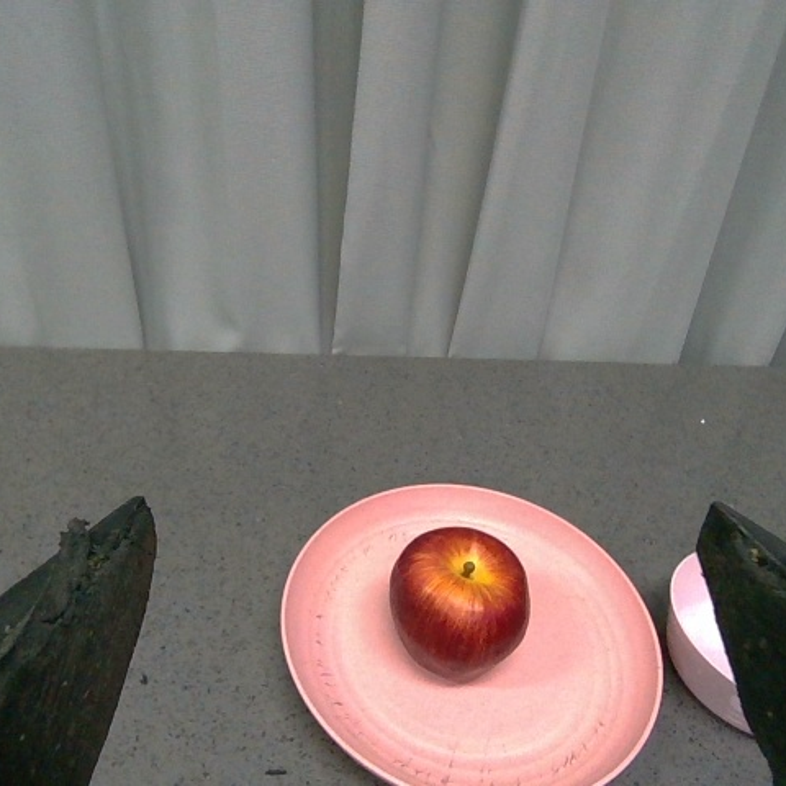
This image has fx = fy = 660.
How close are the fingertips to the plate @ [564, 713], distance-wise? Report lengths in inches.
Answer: I'd put it at 13 inches.
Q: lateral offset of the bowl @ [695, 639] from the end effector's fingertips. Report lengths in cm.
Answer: Roughly 20 centimeters to the right for the bowl @ [695, 639].
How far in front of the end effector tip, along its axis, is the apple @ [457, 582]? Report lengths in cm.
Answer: That'd be 18 centimeters.
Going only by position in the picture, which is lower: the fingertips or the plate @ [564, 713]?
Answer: The plate @ [564, 713] is lower in the picture.
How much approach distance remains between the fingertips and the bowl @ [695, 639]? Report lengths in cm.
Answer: Around 20 centimeters to go.
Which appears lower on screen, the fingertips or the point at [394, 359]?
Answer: In the frame, the fingertips appear lower than the point at [394, 359].
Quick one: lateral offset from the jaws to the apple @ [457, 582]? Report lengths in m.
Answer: I'd say 0.04 meters to the right.
